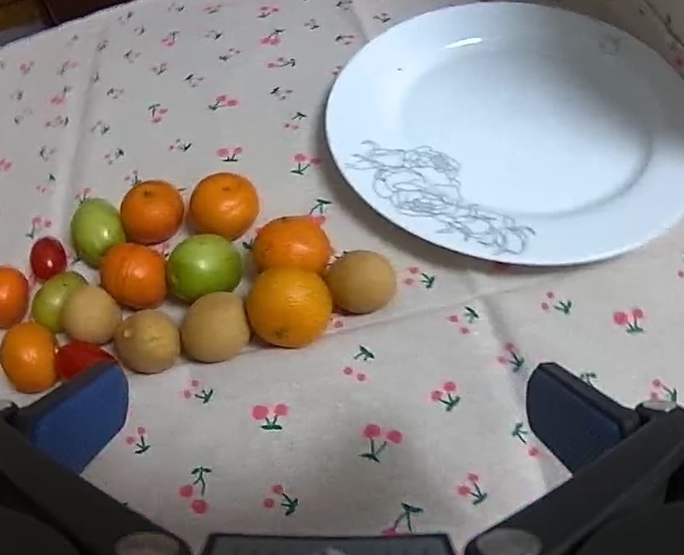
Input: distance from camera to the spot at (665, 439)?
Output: Looks like 8cm.
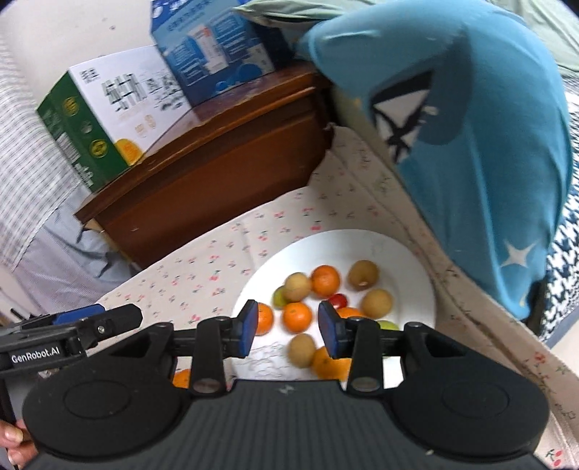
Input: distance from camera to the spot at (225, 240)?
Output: Looks like 40cm.
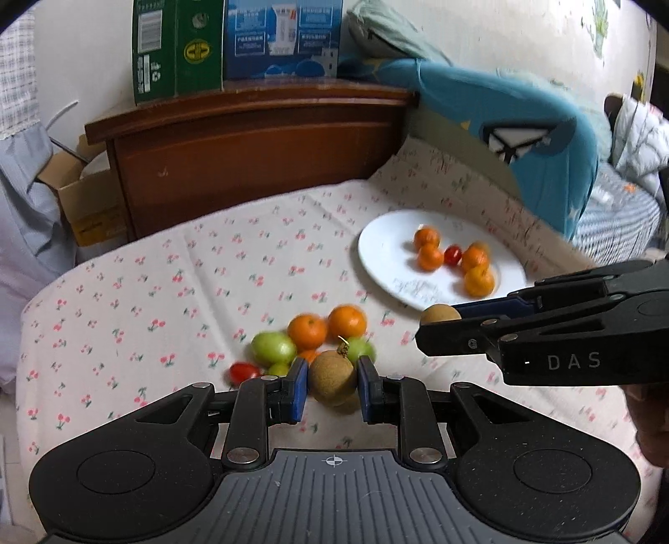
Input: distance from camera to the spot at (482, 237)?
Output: Looks like 39cm.
